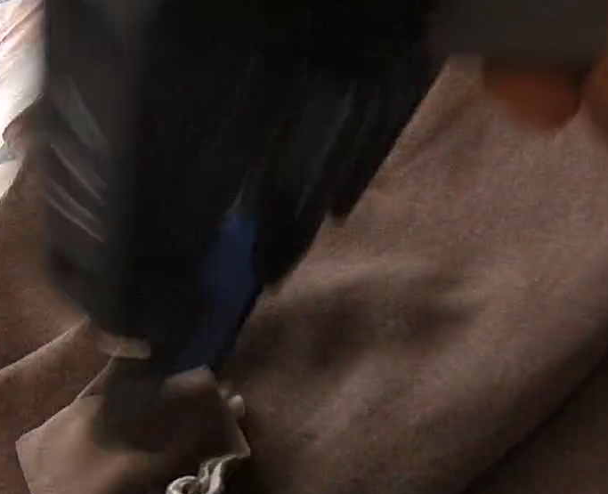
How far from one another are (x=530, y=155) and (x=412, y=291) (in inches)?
2.70

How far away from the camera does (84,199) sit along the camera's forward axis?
0.090m

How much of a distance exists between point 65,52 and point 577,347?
0.144 m

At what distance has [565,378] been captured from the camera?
16.4 cm

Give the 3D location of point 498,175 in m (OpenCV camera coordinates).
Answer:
(0.066, -0.025, 0.218)

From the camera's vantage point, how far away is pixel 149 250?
3.69 inches

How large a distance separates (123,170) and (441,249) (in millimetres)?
139

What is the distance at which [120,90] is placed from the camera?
7.6 cm

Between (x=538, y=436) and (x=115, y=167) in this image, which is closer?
(x=115, y=167)

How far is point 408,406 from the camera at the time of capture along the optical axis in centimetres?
16.7

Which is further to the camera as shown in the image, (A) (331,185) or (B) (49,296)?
(B) (49,296)

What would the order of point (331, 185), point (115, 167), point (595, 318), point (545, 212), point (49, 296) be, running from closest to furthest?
point (115, 167)
point (331, 185)
point (595, 318)
point (545, 212)
point (49, 296)

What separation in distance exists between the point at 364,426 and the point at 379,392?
0.012 m

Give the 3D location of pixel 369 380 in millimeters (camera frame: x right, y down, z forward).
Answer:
(18, 35, 177)

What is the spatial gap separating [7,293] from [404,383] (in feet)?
0.496

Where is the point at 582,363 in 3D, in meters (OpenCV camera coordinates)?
(0.076, 0.028, 0.166)

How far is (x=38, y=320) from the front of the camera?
0.227 metres

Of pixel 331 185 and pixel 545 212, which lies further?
pixel 545 212

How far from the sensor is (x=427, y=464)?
152 millimetres

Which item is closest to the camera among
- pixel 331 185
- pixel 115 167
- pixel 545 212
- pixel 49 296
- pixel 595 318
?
pixel 115 167

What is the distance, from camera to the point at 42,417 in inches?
7.46

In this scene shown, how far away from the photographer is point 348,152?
5.59 inches

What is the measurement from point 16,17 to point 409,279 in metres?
0.377
